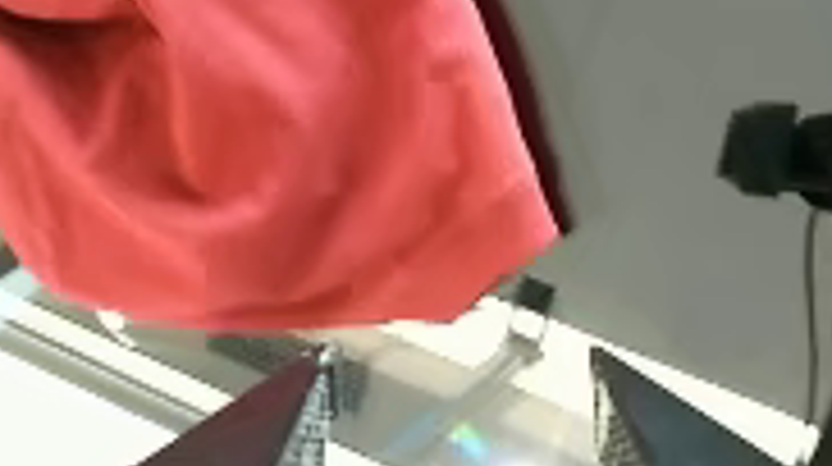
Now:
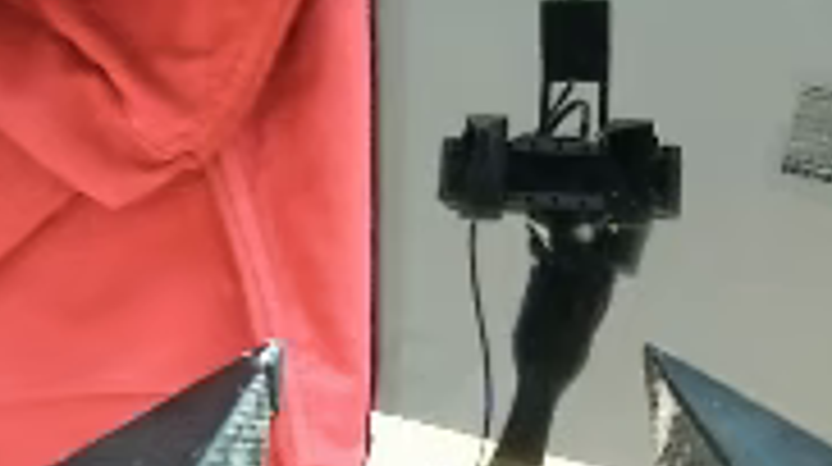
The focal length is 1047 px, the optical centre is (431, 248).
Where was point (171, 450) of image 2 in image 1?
on the gripper
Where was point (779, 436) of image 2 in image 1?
on the gripper
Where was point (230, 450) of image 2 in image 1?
on the gripper
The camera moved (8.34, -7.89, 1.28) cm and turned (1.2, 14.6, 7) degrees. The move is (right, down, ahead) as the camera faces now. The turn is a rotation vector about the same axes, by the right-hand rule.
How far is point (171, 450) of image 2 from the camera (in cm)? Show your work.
Same point in image 1: it moves with the camera, so can't triangulate
Estimated depth: about 12.8 cm
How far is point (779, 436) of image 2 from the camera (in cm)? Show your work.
Same point in image 1: it moves with the camera, so can't triangulate
Estimated depth: about 13.3 cm
